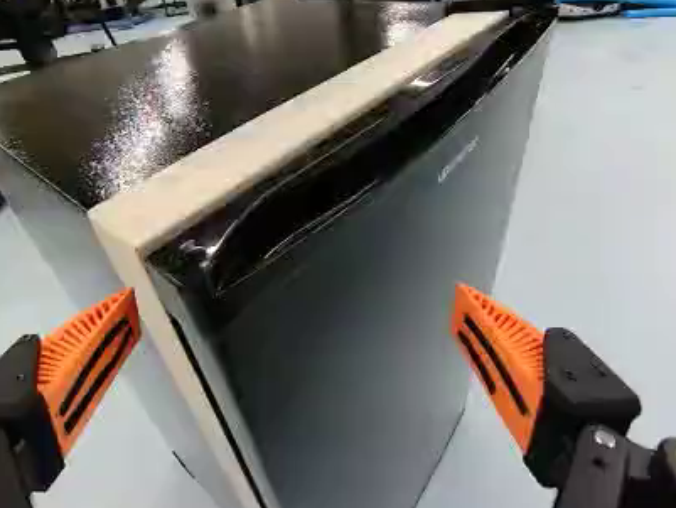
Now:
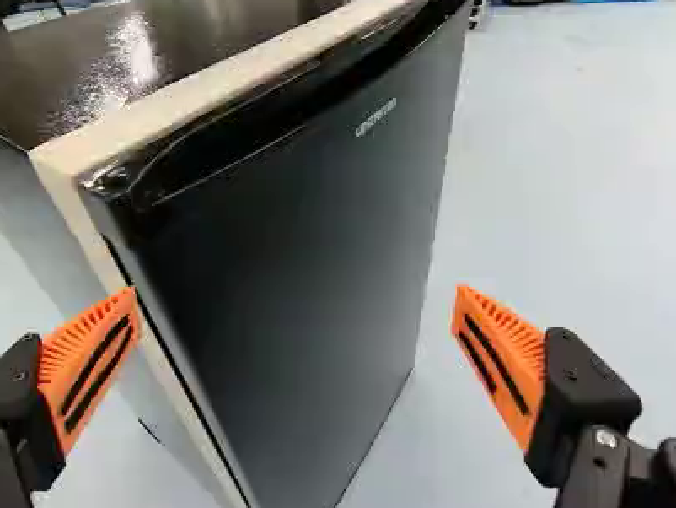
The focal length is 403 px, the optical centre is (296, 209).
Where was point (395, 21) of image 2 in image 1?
[476, 51]
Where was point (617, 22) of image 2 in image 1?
[673, 37]
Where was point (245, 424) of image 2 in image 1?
[301, 502]
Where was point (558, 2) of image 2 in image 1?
[609, 17]
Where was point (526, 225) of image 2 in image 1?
[585, 256]
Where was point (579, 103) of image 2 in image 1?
[636, 124]
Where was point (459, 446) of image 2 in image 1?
[518, 505]
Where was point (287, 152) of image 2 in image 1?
[368, 209]
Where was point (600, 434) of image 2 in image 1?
on the gripper
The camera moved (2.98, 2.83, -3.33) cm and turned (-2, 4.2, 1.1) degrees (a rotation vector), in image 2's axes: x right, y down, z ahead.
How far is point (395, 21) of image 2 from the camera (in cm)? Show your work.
Same point in image 1: (476, 51)
Lens distortion: small
With the camera's turn undone = (476, 51) rotated by (2, -4.2, -1.1) degrees = (441, 36)
Parallax in x = 441 - 395 = 46 px
Pixels from centre = 441 - 296 = 145 px
Depth = (focal length * move right - pixels from centre * move ahead) / parallax = (403 * 2.98 - 145 * (-3.33)) / 46 = (1200.94 - (-482.85)) / 46 = 1683.79 / 46 = 36.6 cm
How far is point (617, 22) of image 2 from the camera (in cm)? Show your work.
Same point in image 1: (673, 37)
Lens distortion: too large to triangulate
Estimated depth ≈ 268.8 cm
